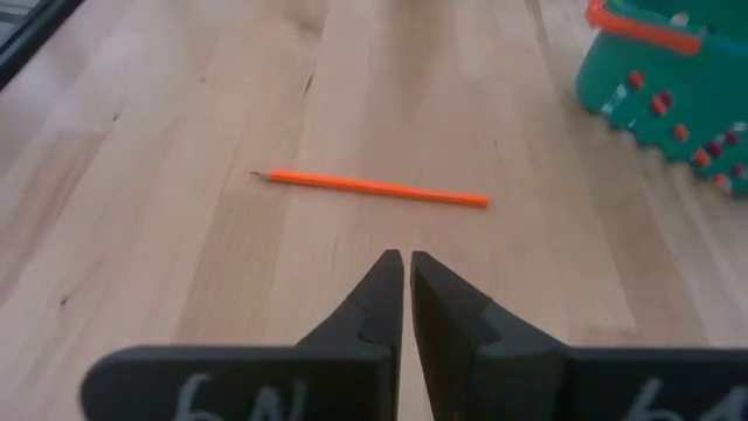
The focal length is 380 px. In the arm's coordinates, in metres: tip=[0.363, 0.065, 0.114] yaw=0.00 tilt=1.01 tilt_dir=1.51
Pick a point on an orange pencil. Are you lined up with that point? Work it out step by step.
Orange pencil: pixel (362, 186)
Where the gripper would land if lowered straight down: (371, 380)
Error right in the picture: about -0.008 m
Error up in the picture: about 0.130 m
Picture right, in the arm's axes = (cos(yaw), sin(yaw)) = (cos(0.00), sin(0.00)) = (1.000, 0.000)
Picture up, in the arm's axes = (-sin(yaw), cos(yaw)) = (0.000, 1.000)
Move = error right * picture right + error up * picture up = -0.008 * (1.000, 0.000) + 0.130 * (0.000, 1.000) = (-0.008, 0.130) m
Goal = tip + move = (0.363, 0.065) + (-0.008, 0.130) = (0.355, 0.195) m
Length of the move = sqrt((-0.008)^2 + 0.130^2) = 0.130 m
Lined up (within 0.02 m)? 0.130 >= 0.02, so no
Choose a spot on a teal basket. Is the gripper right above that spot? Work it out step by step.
Teal basket: pixel (663, 71)
Where the gripper would land if lowered straight down: (371, 380)
Error right in the picture: about 0.219 m
Error up in the picture: about 0.213 m
Picture right, in the arm's axes = (cos(yaw), sin(yaw)) = (cos(0.00), sin(0.00)) = (1.000, 0.000)
Picture up, in the arm's axes = (-sin(yaw), cos(yaw)) = (0.000, 1.000)
Move = error right * picture right + error up * picture up = 0.219 * (1.000, 0.000) + 0.213 * (0.000, 1.000) = (0.219, 0.213) m
Goal = tip + move = (0.363, 0.065) + (0.219, 0.213) = (0.582, 0.278) m
Length of the move = sqrt(0.219^2 + 0.213^2) = 0.305 m
Lined up (within 0.02 m)? 0.305 >= 0.02, so no
